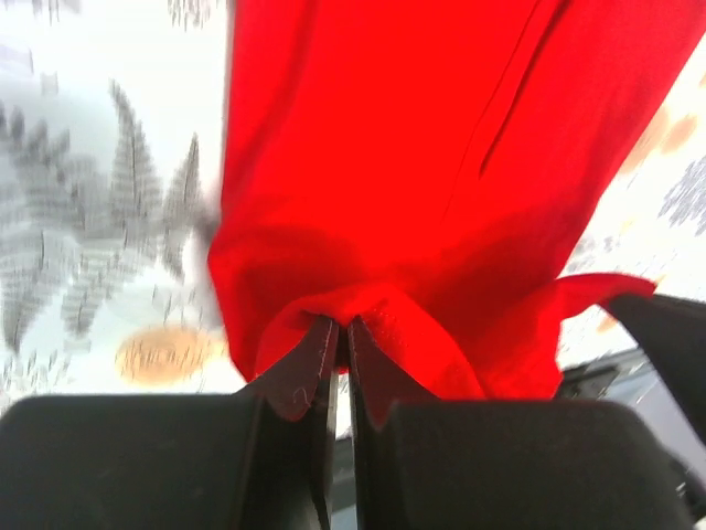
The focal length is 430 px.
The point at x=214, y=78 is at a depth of 13.7cm.
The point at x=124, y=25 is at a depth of 11.9cm.
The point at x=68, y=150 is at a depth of 13.1cm.
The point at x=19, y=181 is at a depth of 13.0cm.
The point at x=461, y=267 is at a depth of 24.4cm.
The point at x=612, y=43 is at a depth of 19.9cm.
